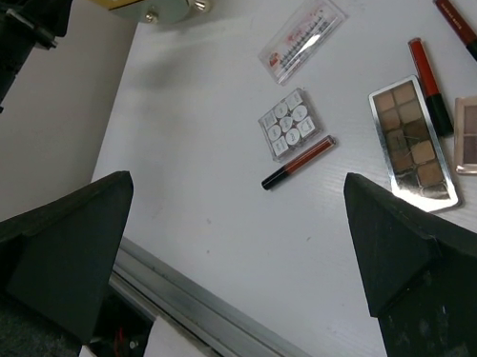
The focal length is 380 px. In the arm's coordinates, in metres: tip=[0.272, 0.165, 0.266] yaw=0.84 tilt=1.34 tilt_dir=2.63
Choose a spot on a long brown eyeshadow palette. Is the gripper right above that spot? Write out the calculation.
Long brown eyeshadow palette: at (421, 179)
Where the gripper would land: (443, 236)
Offset right in the picture ≈ -0.009 m
Offset up in the picture ≈ 0.051 m
Picture right, in the arm's axes = (cos(yaw), sin(yaw)) = (cos(0.84), sin(0.84)) = (0.667, 0.745)
Picture up, in the arm's axes = (-sin(yaw), cos(yaw)) = (-0.745, 0.667)
Move = offset right · picture right + offset up · picture up = -0.009 · (0.667, 0.745) + 0.051 · (-0.745, 0.667) = (-0.044, 0.027) m
Target = tip + move = (0.272, 0.165) + (-0.044, 0.027) = (0.228, 0.192) m
Length of the move = √((-0.044)² + 0.027²) = 0.052 m
Lined up (within 0.02 m)? 0.052 ≥ 0.02, so no
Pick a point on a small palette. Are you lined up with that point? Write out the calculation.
Small palette: at (290, 126)
Where the gripper would land: (443, 236)
Offset right in the picture ≈ -0.146 m
Offset up in the picture ≈ 0.140 m
Picture right, in the arm's axes = (cos(yaw), sin(yaw)) = (cos(0.84), sin(0.84)) = (0.667, 0.745)
Picture up, in the arm's axes = (-sin(yaw), cos(yaw)) = (-0.745, 0.667)
Move = offset right · picture right + offset up · picture up = -0.146 · (0.667, 0.745) + 0.140 · (-0.745, 0.667) = (-0.202, -0.015) m
Target = tip + move = (0.272, 0.165) + (-0.202, -0.015) = (0.070, 0.150) m
Length of the move = √((-0.202)² + (-0.015)²) = 0.203 m
Lined up (within 0.02 m)? 0.203 ≥ 0.02, so no
